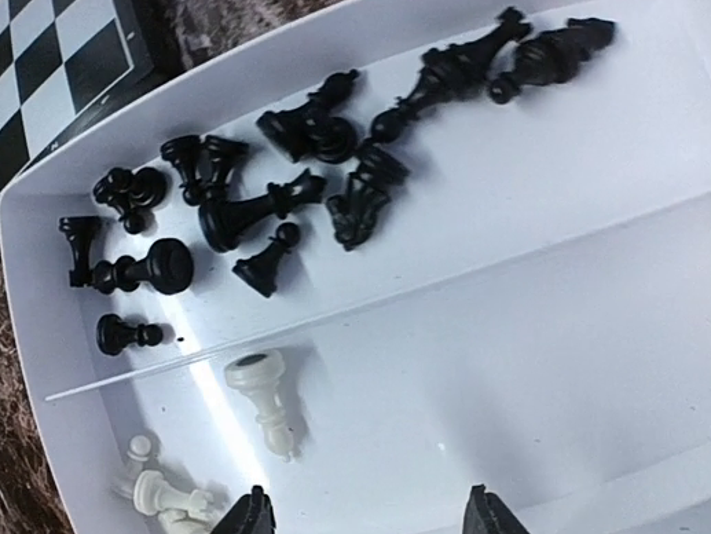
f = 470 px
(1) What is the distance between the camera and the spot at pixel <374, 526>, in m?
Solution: ~0.142 meters
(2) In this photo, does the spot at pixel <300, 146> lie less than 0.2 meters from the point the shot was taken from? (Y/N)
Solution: Y
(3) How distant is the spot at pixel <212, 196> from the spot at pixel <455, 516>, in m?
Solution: ~0.134 meters
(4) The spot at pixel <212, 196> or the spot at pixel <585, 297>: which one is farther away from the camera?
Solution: the spot at pixel <212, 196>
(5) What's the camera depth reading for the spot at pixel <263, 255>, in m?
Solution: ~0.145 meters
